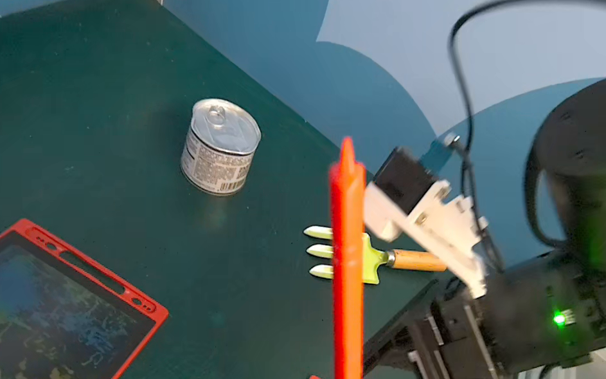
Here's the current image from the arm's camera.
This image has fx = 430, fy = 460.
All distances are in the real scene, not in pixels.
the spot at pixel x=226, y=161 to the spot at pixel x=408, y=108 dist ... 280 millimeters.
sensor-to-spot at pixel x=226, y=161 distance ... 464 millimeters.
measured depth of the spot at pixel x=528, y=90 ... 540 millimeters.
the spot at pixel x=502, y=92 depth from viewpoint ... 554 millimeters.
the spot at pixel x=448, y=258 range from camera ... 233 millimeters.
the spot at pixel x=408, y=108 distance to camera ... 612 millimeters.
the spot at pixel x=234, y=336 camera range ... 390 millimeters.
